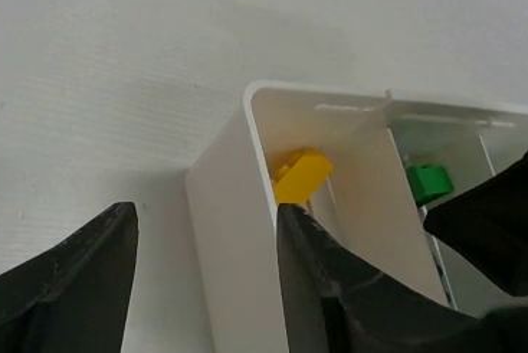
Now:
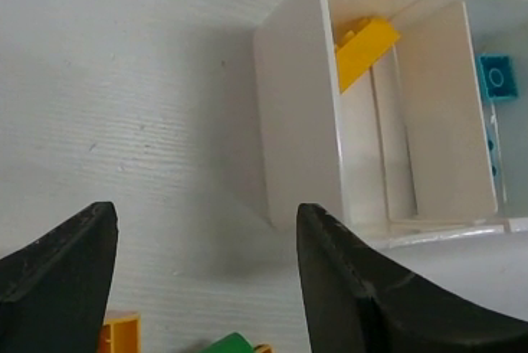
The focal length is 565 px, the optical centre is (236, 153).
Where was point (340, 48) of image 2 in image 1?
[276, 181]
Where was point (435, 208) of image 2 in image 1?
hidden
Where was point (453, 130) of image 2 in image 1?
[400, 256]
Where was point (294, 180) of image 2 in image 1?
[244, 331]
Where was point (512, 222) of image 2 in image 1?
hidden
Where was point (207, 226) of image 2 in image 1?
out of view
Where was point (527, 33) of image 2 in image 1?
[450, 153]
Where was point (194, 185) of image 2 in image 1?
[133, 347]
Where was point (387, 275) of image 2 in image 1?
on the gripper
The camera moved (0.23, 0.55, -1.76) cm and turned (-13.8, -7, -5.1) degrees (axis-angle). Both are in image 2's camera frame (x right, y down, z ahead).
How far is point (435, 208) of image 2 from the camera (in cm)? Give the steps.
Match in image 1: hidden, so can't triangulate
Depth ≈ 35.2 cm
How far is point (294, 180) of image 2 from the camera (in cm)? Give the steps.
Match in image 1: (244, 331)
Lens distortion: small
Corrected for the turn = (244, 331) rotated by (13.8, 7, 5.1) degrees = (302, 193)
Disparity in y = 193 - 180 = 13 px
Pixels from centre = 193 - 153 = 40 px
Depth = (focal length * move down - pixels from centre * move ahead) / disparity = (565 * 0.55 - 40 * (-1.76)) / 13 = (310.75 - (-70.4)) / 13 = 381.15 / 13 = 29.3 cm
